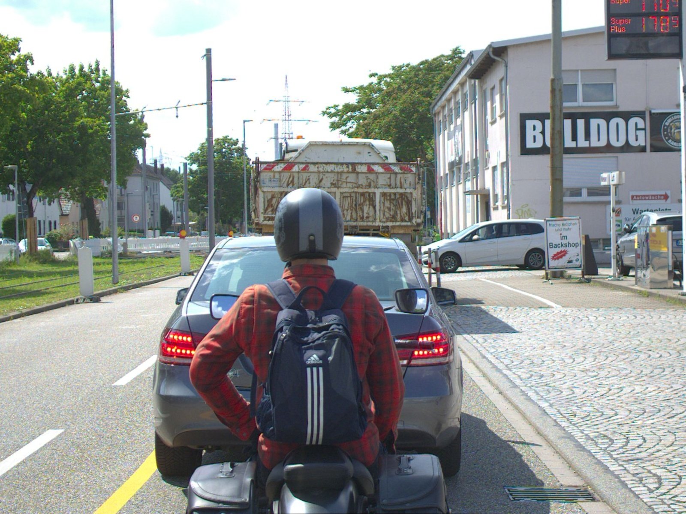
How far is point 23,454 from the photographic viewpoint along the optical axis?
10.0 m

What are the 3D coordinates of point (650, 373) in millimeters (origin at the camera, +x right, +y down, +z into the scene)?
(3022, 1142, 14391)

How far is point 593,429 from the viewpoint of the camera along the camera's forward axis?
10.9 metres

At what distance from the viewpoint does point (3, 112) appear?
60367 millimetres

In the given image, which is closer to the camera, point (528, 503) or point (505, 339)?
point (528, 503)

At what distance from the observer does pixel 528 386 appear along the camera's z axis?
13828 mm

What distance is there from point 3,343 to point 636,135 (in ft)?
110

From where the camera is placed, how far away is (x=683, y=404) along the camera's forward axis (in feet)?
39.2

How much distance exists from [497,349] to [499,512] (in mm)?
9887

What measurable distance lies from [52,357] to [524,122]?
111 ft

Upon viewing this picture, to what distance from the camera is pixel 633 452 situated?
9627 mm

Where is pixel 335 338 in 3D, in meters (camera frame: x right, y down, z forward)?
(-0.02, 0.26, 4.72)

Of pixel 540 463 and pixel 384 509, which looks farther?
pixel 540 463

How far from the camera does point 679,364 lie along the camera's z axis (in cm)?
1499

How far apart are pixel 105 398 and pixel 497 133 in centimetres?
4720

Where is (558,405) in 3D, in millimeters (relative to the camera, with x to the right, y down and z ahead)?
(1812, 1240, 12297)

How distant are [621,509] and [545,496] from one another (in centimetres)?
67

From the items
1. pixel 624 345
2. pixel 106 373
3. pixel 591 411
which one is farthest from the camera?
pixel 624 345

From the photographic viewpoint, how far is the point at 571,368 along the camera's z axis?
50.0 ft

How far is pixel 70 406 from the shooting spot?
12.4 meters

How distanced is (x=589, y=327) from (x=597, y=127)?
2968cm

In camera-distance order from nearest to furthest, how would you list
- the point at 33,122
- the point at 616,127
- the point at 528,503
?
the point at 528,503, the point at 616,127, the point at 33,122

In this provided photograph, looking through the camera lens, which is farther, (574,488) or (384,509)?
(574,488)
